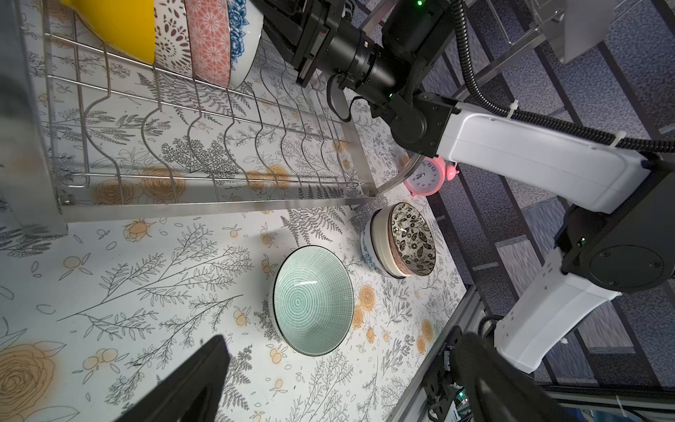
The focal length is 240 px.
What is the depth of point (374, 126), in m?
0.648
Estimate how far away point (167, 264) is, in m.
0.237
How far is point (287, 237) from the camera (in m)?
0.341
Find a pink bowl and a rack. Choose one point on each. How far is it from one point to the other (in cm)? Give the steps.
Pink bowl: at (214, 63), depth: about 25.2 cm
Rack: at (282, 155), depth: about 38.6 cm
Difference across the image: about 7.5 cm
Depth difference = 38.6 - 25.2 = 13.4 cm
Total distance = sqrt(difference across the image^2 + depth difference^2) = sqrt(7.5^2 + 13.4^2) = 15.4 cm
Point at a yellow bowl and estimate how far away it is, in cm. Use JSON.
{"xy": [120, 21], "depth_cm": 20.0}
